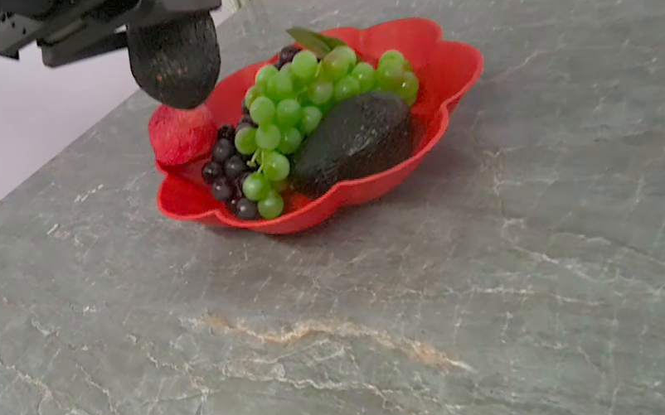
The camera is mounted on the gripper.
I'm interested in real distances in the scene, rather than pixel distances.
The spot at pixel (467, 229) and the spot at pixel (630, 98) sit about 14.0 cm from each other.
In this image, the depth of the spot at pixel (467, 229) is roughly 37.3 cm.
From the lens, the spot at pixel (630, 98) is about 42.4 cm away.
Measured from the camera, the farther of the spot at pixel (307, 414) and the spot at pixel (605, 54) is the spot at pixel (605, 54).
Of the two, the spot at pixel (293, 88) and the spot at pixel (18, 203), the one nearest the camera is the spot at pixel (293, 88).
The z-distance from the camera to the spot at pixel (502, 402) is 28.1 cm.
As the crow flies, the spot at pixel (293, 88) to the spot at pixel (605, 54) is 22.5 cm.
